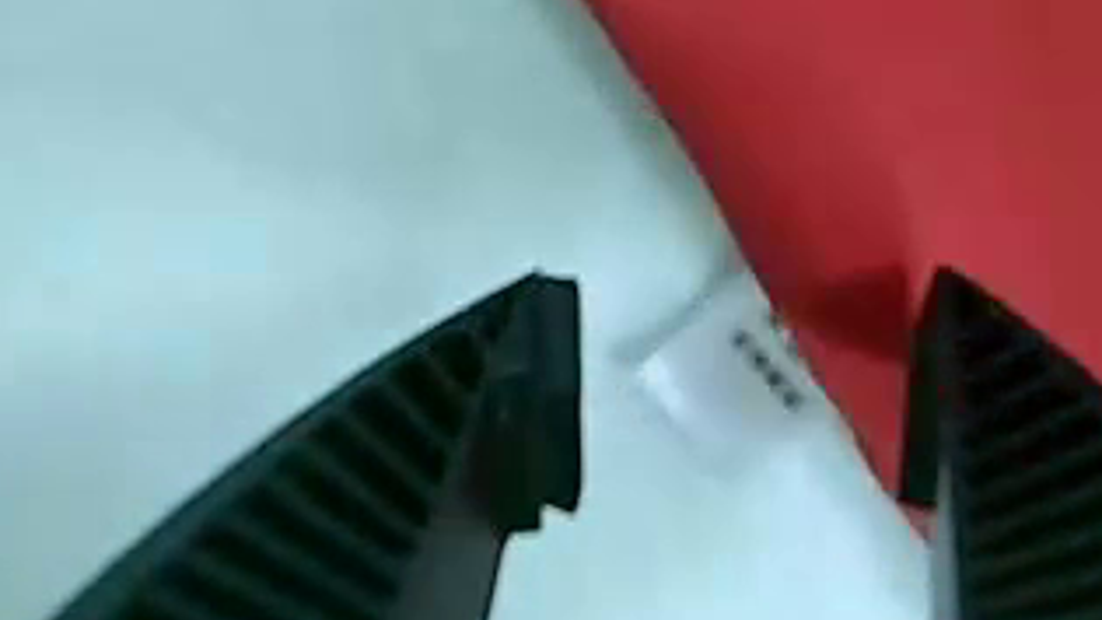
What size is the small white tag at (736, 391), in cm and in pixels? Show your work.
Real size ≈ 1.4 cm
Edges: (686, 316), (772, 444)
Size in pixels = √((772 - 686)² + (444 - 316)²) = 154 px
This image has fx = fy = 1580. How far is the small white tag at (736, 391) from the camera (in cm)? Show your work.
Distance from the camera = focal length × real size / size in pixels = 1580 × 1.4 / 154 = 14.4 cm
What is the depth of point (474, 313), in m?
0.124
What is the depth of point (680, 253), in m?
0.137
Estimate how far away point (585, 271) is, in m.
0.139
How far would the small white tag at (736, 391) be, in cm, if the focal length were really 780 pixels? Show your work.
Distance from the camera = focal length × real size / size in pixels = 780 × 1.4 / 154 = 7.1 cm
